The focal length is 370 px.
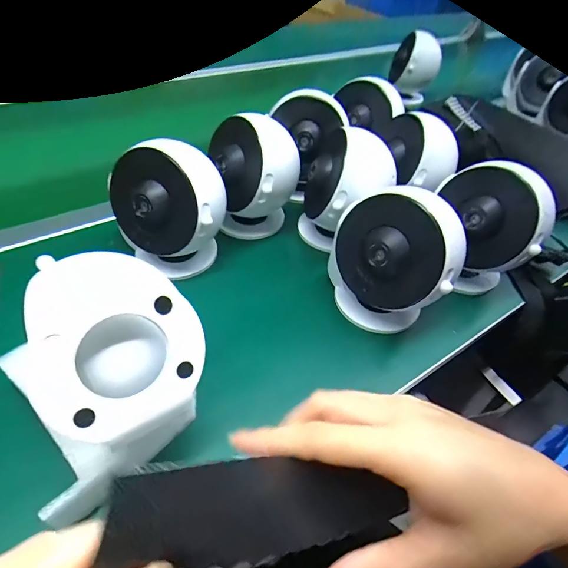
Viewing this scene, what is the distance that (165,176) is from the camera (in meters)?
0.327

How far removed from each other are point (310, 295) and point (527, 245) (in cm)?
20.8

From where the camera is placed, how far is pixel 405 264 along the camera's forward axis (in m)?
0.302

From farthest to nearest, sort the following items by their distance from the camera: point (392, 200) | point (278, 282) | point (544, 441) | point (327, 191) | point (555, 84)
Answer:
point (544, 441) → point (555, 84) → point (278, 282) → point (327, 191) → point (392, 200)

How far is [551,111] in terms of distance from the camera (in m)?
0.642

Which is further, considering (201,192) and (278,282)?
(278,282)

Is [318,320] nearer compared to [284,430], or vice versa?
[284,430]

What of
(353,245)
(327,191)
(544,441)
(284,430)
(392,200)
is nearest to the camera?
(284,430)

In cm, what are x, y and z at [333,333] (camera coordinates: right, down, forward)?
(5.2, 5.2, 38.6)

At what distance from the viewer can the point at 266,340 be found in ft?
1.363

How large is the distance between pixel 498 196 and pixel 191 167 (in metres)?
0.282

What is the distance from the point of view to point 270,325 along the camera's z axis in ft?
1.364

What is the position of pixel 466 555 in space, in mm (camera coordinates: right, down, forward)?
(67, 100, 135)

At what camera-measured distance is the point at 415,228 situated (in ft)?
0.956

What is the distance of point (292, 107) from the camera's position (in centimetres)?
44.8

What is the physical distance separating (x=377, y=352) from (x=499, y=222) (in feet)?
0.548

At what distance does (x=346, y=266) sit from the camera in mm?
341

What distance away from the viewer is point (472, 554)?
13.5 centimetres

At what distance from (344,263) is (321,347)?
0.101 metres

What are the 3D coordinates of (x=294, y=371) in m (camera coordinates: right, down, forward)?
(0.012, 0.095, 0.400)

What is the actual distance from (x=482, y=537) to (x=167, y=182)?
0.319m

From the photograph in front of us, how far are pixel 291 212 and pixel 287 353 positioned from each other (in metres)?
0.178

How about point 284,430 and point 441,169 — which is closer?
point 284,430
